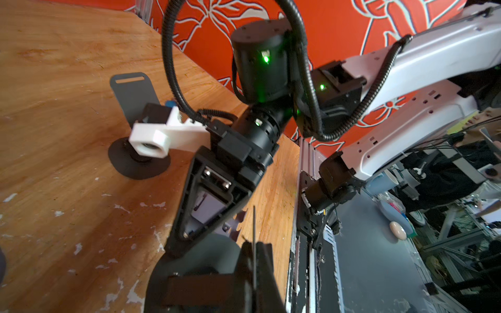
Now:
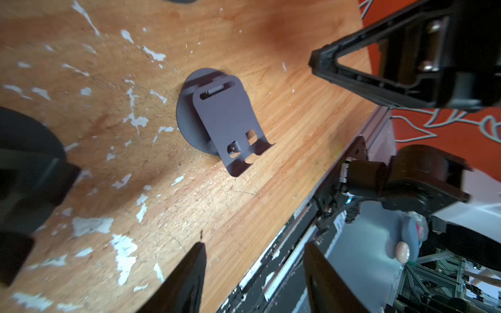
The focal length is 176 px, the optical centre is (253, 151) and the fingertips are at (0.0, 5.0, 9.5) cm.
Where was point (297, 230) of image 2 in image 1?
[301, 261]
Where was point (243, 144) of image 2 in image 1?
[231, 222]
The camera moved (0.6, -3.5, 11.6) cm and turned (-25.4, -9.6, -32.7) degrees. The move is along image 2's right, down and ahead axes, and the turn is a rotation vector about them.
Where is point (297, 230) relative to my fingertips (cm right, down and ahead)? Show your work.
Match in image 1: (301, 261)
Lens distortion: small
Without the rotation = (301, 261) rotated by (25.4, 9.6, 32.7) degrees = (283, 191)
Parallax in y = 191 - 230 = -39 px
Pixels from centre = 191 - 151 = 40 px
Depth = (focal length * move down - pixels from centre * move ahead) / parallax = (176 * (-3.5) - 40 * 11.6) / (-39) = (-616 - 464) / (-39) = -1080 / (-39) = 27.7 cm
Right of the camera ~ 7.0 cm
Down from the camera ~ 11.8 cm
Offset = (right, down, depth) - fingertips = (7.0, 11.8, 27.7) - (0.0, 5.0, 9.5) = (7.0, 6.8, 18.2) cm
Between the fingers? no
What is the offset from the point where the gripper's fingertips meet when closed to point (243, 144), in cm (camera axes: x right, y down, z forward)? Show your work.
Match in image 1: (231, 222)
Lens distortion: small, but non-square pixels can throw off triangulation
Depth by eye ~ 18.4 cm
Right of the camera = (x - centre x) * depth / focal length = (243 - 253) * 18.4 / 176 = -1.0 cm
Down from the camera = (y - centre y) * depth / focal length = (144 - 151) * 18.4 / 176 = -0.7 cm
Offset = (right, down, depth) - fingertips = (-1.0, -0.7, 18.4) - (0.0, 5.0, 9.5) = (-1.0, -5.7, 8.9) cm
Between the fingers? no
